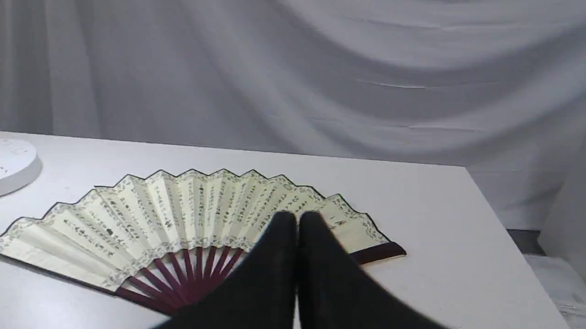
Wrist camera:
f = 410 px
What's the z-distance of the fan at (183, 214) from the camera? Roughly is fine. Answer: approx. 64 cm
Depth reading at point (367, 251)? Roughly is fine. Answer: approx. 61 cm
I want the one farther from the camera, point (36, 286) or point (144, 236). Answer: point (144, 236)
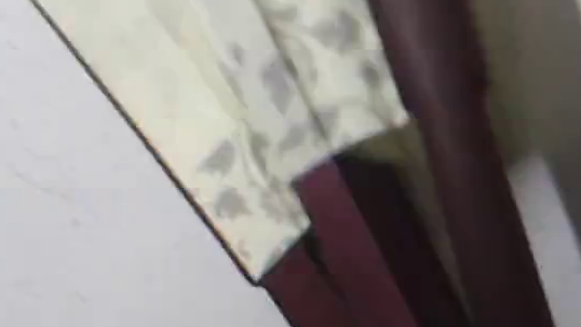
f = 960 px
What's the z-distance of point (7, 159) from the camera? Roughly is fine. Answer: approx. 21 cm
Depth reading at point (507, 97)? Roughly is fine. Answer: approx. 15 cm
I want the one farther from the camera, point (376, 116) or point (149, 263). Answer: point (149, 263)
